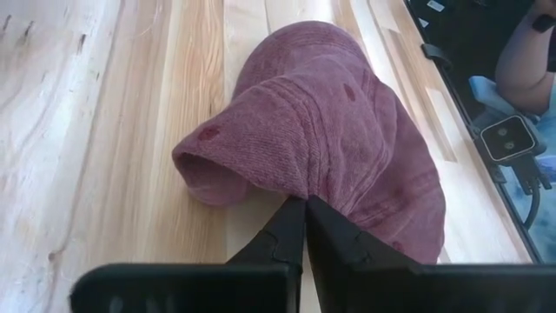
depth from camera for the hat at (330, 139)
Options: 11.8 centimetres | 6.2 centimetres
11.8 centimetres

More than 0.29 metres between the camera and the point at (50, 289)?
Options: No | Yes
No

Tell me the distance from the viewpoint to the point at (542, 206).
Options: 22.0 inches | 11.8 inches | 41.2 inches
11.8 inches

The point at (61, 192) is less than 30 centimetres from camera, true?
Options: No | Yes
Yes

